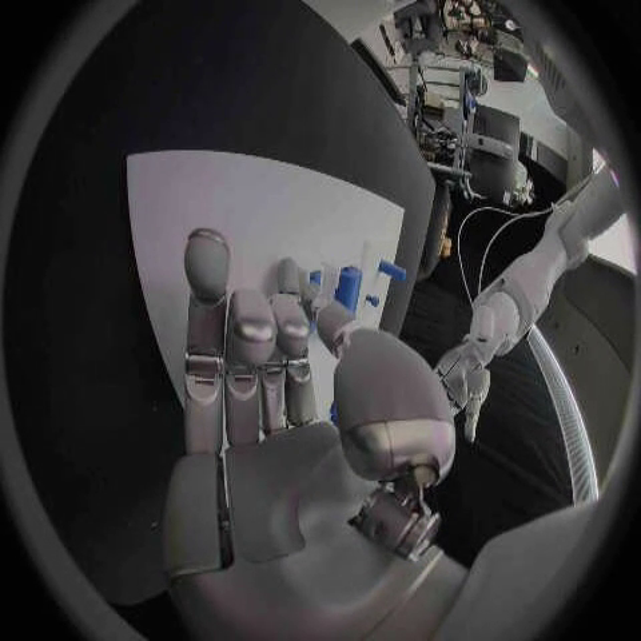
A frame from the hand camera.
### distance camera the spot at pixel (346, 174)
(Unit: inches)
Approx. 6.3 in.

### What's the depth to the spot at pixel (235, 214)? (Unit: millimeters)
Approx. 96 mm.

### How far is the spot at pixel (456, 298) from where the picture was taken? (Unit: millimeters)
Approx. 2357 mm.

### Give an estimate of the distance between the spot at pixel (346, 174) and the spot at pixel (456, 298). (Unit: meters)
Approx. 3.130 m.

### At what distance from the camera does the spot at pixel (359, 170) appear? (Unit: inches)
Approx. 6.8 in.

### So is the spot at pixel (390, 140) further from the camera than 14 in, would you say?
Nope.

